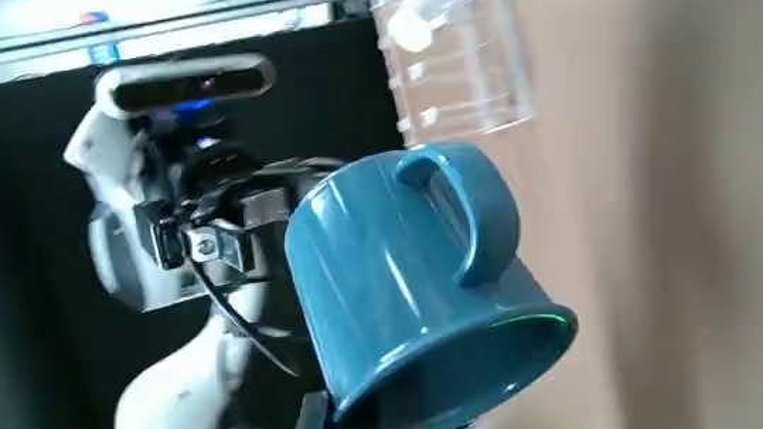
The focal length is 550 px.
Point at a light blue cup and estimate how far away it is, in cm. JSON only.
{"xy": [432, 323], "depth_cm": 13.1}
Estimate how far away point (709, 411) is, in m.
0.629
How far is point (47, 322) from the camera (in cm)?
121.8
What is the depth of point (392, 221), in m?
0.147
